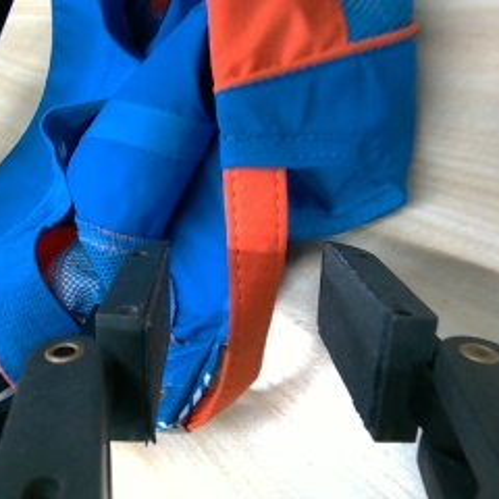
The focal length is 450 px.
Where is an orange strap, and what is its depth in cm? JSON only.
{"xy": [254, 186], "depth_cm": 10.8}
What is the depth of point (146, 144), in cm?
14.4
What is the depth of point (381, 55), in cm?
10.5
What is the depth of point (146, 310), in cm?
7.3
